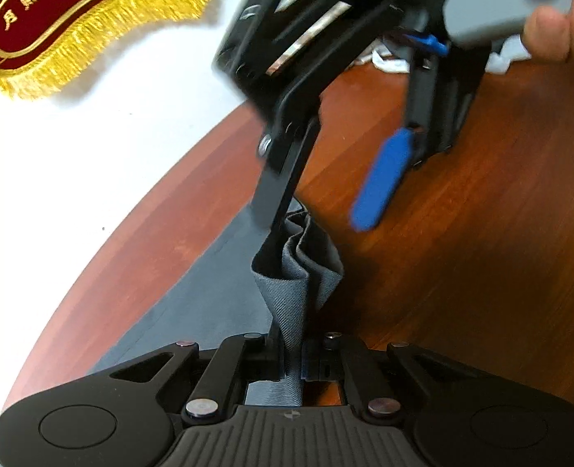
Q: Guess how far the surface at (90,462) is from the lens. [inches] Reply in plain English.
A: The range from the camera to the surface at (90,462) is 1.4 inches.
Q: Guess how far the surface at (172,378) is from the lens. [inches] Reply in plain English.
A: The range from the camera to the surface at (172,378) is 2.8 inches.
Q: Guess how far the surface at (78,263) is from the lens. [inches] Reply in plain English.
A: The range from the camera to the surface at (78,263) is 20.2 inches.
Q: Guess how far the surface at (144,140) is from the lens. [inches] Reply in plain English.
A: The range from the camera to the surface at (144,140) is 18.7 inches.
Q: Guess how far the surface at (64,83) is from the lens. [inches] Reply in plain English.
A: The range from the camera to the surface at (64,83) is 14.0 inches.
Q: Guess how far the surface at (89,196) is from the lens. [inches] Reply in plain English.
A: The range from the camera to the surface at (89,196) is 18.6 inches.
